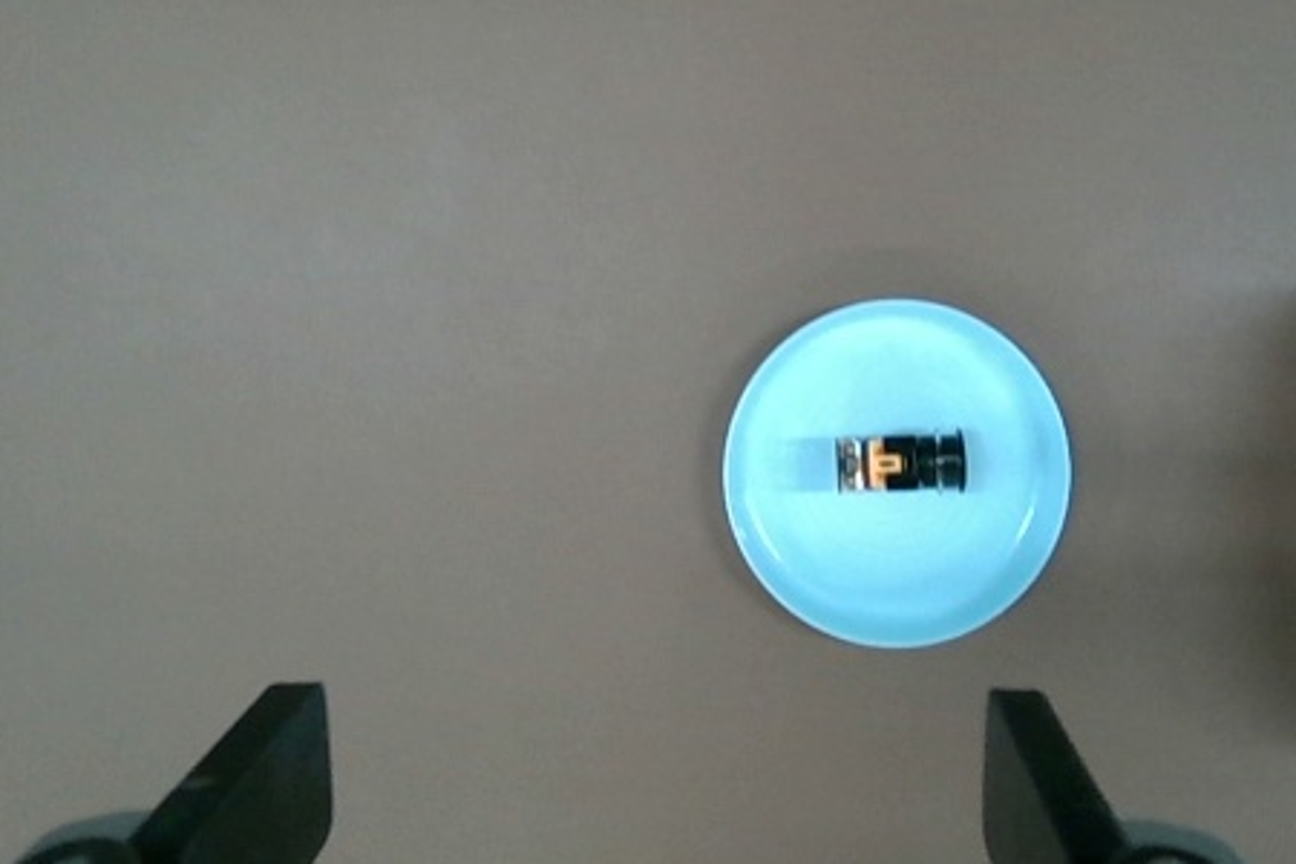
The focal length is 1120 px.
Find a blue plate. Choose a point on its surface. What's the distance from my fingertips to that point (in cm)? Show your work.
Where the fingertips would meet: at (656, 751), depth ≈ 16.4 cm
Blue plate: at (900, 591), depth ≈ 61.3 cm
Ahead = object depth − fingertip depth = 61.3 − 16.4 = 44.9 cm
Right of the fingertips ≈ 10.6 cm
Down from the fingertips ≈ 8.2 cm
Total distance = √(ahead² + right² + down²) = √(44.9² + 10.6² + 8.2²) = 46.9 cm
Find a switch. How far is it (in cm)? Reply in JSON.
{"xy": [905, 462], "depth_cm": 58.2}
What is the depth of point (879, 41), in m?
0.620
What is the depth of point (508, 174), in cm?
61.7
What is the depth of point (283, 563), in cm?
61.4
